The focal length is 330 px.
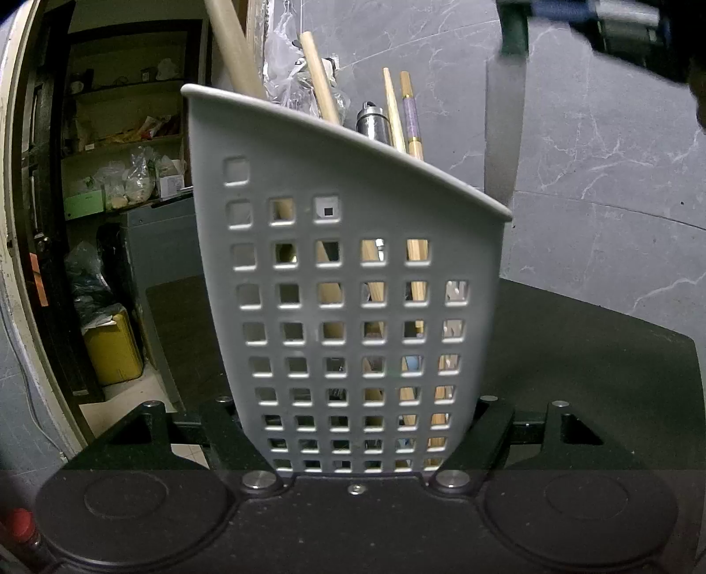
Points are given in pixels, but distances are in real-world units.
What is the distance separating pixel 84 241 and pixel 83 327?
1.694 feet

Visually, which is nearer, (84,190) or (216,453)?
(216,453)

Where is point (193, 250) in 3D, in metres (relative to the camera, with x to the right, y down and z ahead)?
(-0.574, -0.184, 1.083)

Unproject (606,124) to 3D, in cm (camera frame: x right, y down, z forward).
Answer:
(34.1, -23.9, 29.7)

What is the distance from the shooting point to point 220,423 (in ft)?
0.27

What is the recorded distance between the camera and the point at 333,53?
65.5 cm

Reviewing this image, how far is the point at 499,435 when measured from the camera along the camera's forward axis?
0.236 ft

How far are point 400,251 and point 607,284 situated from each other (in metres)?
0.46

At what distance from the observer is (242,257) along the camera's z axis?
69 mm

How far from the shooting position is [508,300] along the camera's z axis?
414mm

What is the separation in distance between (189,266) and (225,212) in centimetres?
117.5

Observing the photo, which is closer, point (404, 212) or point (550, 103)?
point (404, 212)

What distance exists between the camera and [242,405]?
8.5 cm

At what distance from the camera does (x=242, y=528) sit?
4.2cm

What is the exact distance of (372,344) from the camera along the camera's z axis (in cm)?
7.8

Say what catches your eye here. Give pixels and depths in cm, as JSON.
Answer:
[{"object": "grey marbled wall", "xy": [595, 132], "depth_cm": 31.5}, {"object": "metal handle", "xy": [374, 123], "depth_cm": 16.6}, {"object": "dark countertop", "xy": [595, 353], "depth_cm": 26.9}, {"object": "grey perforated utensil holder", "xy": [348, 282], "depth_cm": 7.2}, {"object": "yellow container", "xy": [112, 345], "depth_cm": 128.6}, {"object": "open doorway", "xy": [110, 176], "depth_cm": 143.4}]

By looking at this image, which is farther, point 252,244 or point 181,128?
point 181,128

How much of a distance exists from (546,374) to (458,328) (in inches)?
9.05
